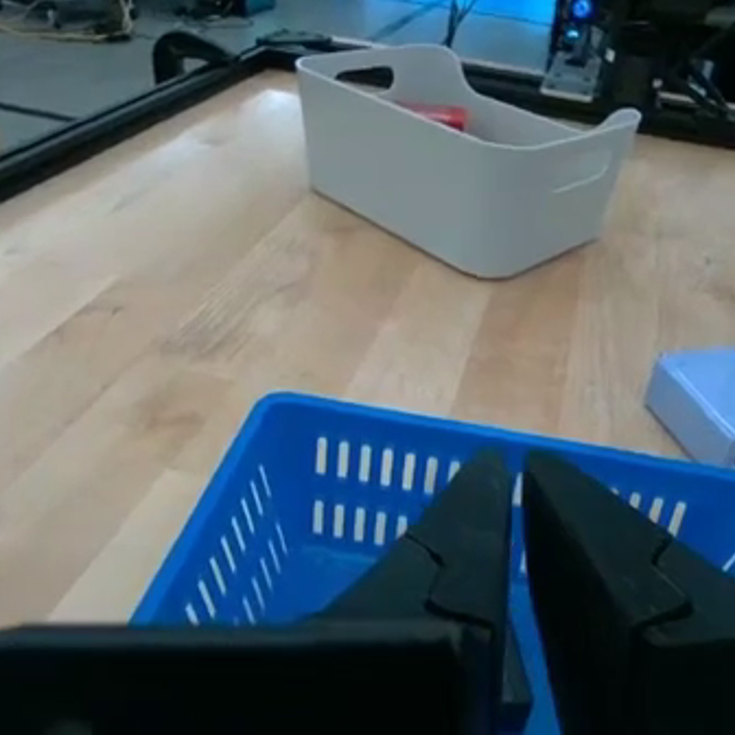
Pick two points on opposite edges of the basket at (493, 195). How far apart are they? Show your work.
Real size ≈ 20.5 cm
Opposite edges: (303, 110), (604, 209)
Size in the image = √((604 - 303)² + (209 - 110)²) = 317 px
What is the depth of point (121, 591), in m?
0.229
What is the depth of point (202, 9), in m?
4.612
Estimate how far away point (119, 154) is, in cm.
51.3
